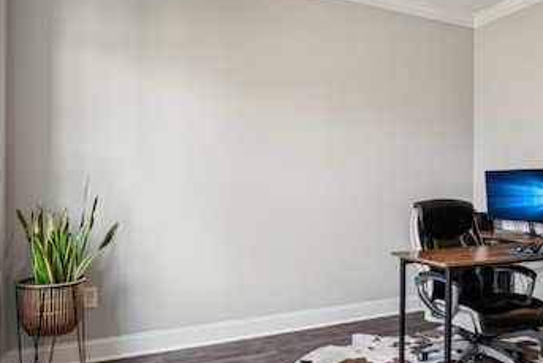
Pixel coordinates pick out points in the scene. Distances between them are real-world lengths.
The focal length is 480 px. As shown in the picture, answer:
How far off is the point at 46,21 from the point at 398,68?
268cm

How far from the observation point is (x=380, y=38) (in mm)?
4059

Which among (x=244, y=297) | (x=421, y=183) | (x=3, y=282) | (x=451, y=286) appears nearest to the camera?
(x=451, y=286)

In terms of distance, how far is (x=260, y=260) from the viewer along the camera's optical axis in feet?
11.8

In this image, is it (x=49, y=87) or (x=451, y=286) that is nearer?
(x=451, y=286)

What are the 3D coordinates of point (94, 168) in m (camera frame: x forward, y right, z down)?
(3.19, -1.11, -0.08)

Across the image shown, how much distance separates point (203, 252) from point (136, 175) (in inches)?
27.5

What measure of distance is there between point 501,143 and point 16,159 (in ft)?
12.4

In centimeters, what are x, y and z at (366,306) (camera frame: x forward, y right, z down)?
(393, 81, 105)

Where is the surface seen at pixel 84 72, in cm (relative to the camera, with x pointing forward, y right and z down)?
(318, -116, -69)

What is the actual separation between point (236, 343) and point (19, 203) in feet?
5.47

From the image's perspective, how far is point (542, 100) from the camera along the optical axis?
3.78 metres

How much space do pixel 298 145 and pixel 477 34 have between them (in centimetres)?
221

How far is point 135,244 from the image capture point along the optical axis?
3268 mm

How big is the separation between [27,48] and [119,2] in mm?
631

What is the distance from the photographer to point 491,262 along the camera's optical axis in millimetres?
2318

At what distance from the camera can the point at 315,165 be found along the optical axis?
3.80 m

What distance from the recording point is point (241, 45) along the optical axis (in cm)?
356

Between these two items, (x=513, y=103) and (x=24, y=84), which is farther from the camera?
(x=513, y=103)

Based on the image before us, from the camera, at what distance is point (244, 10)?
11.8ft

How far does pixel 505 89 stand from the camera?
4121 mm

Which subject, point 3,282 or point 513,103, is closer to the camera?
point 3,282

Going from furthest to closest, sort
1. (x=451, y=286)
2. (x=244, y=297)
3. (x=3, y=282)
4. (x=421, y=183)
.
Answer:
1. (x=421, y=183)
2. (x=244, y=297)
3. (x=3, y=282)
4. (x=451, y=286)
